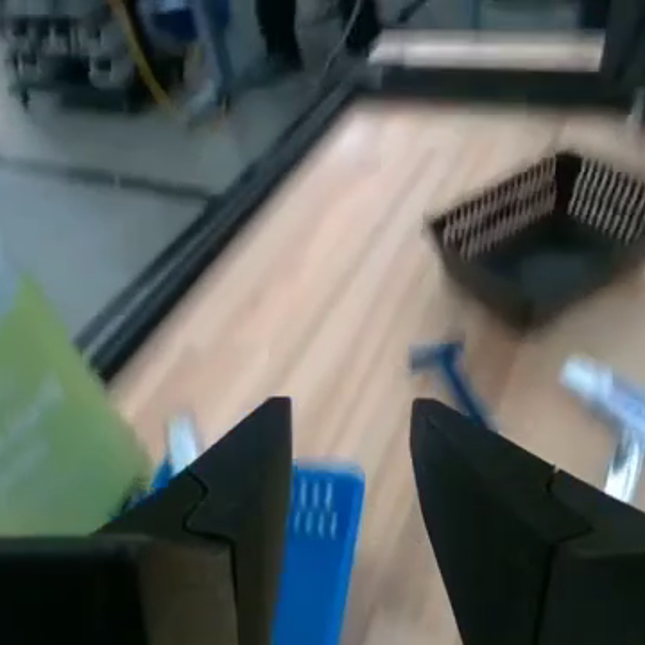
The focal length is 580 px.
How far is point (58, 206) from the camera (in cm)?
251.0
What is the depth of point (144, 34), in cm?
298.4
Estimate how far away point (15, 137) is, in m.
3.114
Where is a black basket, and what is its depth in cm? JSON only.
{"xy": [538, 240], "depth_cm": 47.0}
